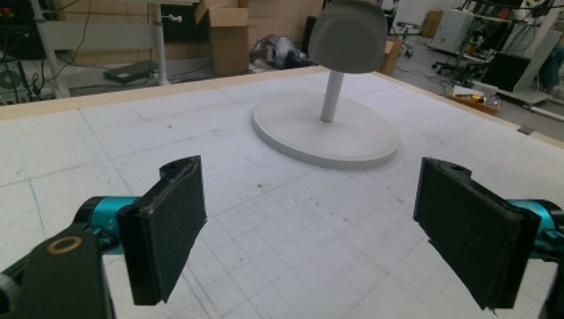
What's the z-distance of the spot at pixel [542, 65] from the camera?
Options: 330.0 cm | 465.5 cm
330.0 cm
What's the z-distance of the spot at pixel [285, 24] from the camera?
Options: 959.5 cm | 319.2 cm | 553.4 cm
319.2 cm
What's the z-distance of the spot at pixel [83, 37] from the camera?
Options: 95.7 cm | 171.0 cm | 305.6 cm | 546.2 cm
171.0 cm
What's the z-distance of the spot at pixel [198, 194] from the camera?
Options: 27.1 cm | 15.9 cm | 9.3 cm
9.3 cm
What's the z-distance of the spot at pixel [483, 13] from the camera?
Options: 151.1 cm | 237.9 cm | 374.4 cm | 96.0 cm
374.4 cm
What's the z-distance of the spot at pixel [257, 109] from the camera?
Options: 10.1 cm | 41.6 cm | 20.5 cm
41.6 cm
